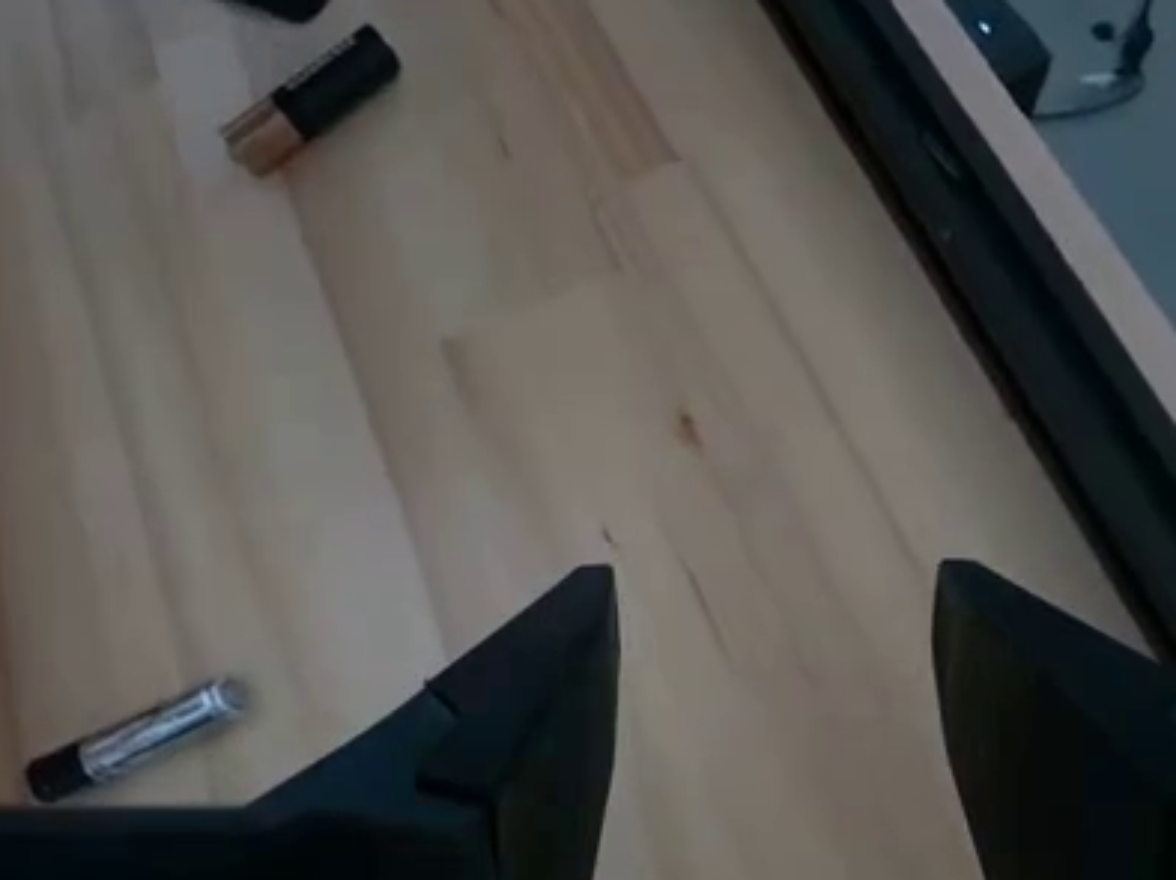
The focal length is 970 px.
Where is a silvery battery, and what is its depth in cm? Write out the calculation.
Position in the image: (135, 744)
Endpoints: (28, 789), (246, 691)
Size in pixels = √((246 − 28)² + (789 − 691)²) = 239 px
Real size ≈ 4.7 cm
Depth = focal length × real size ÷ size in pixels = 970 × 4.7 ÷ 239 = 19.1 cm
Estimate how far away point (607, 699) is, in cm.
9.6
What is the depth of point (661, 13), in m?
0.257
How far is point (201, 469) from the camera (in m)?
0.225
